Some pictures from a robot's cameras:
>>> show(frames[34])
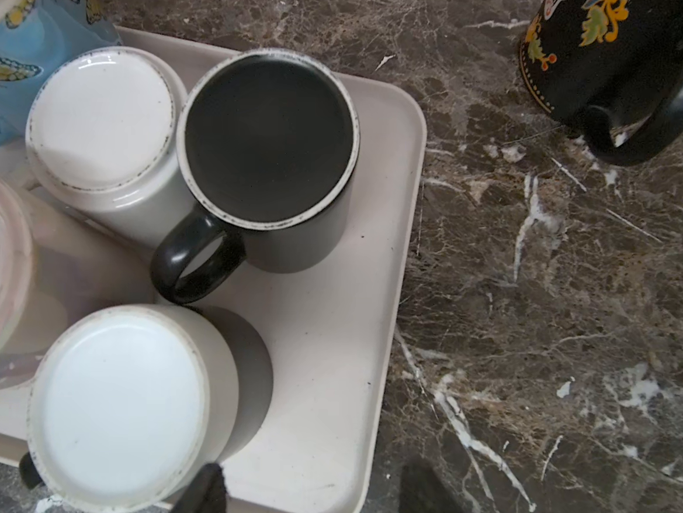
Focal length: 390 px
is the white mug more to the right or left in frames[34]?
left

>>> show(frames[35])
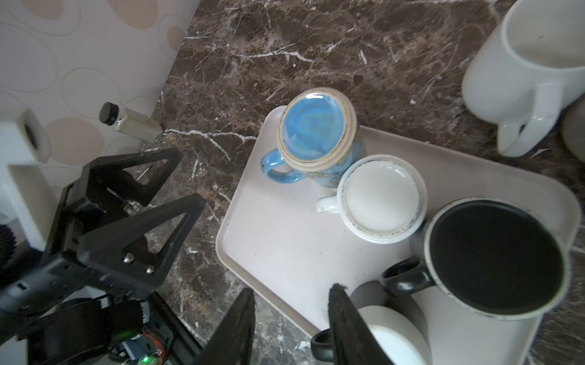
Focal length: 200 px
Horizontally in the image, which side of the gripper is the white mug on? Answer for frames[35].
right

